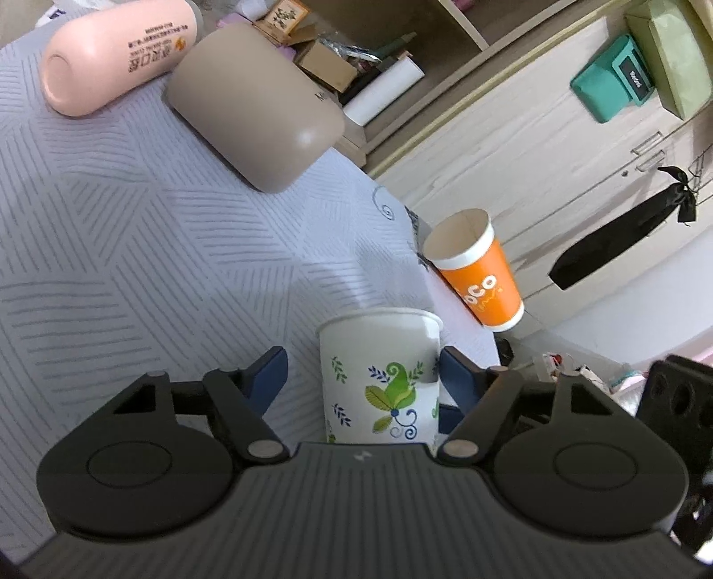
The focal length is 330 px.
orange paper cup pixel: (479,267)
